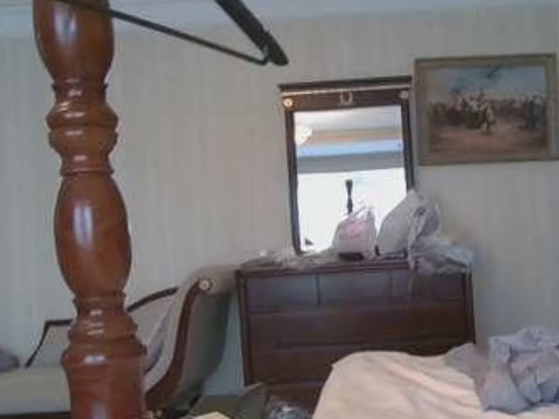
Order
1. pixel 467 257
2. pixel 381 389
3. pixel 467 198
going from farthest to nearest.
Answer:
pixel 467 198 → pixel 467 257 → pixel 381 389

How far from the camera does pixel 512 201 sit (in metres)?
3.629

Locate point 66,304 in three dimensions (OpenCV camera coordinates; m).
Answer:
(-1.202, 0.549, 3.988)

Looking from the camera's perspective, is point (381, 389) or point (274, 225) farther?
point (274, 225)

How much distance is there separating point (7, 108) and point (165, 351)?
6.258ft

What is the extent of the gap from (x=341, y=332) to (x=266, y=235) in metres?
0.837

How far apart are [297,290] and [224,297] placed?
0.435 metres

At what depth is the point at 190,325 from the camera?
10.265ft

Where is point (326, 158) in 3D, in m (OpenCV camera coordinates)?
(0.275, -0.287, 3.772)

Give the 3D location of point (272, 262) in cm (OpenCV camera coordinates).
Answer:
(-2.5, 27.6, 346.6)

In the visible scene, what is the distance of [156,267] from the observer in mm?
3928

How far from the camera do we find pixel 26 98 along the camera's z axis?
4.130 metres

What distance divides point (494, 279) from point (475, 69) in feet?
3.957

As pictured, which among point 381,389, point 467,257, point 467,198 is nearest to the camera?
point 381,389

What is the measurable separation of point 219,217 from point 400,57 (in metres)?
1.384

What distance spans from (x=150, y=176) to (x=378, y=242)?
1409 millimetres

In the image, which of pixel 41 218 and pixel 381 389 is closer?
pixel 381 389

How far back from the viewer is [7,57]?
4165 mm

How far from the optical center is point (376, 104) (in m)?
3.744

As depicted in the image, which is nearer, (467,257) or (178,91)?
(467,257)

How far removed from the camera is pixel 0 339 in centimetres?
404.3

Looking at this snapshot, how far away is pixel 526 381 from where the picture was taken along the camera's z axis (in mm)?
1126

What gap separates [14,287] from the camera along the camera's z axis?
405.7 centimetres
